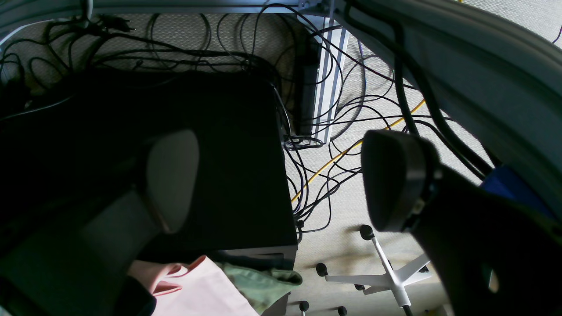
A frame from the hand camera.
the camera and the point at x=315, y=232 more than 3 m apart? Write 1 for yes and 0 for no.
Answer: 0
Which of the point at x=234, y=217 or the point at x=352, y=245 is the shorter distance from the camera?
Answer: the point at x=234, y=217
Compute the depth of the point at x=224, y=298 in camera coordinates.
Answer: roughly 0.269 m
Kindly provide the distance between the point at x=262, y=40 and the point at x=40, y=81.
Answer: roughly 0.586 m
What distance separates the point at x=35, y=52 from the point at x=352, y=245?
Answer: roughly 1.386 m
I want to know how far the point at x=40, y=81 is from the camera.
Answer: roughly 0.604 m
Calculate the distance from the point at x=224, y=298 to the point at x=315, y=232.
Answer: roughly 0.949 m
